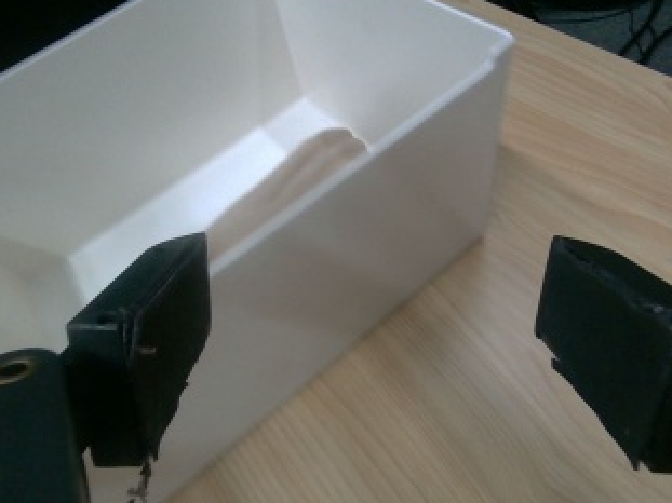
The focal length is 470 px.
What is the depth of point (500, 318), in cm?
28.2
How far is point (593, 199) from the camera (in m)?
0.313
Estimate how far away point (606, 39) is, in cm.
127.9
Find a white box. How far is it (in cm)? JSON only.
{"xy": [87, 160], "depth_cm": 33.5}
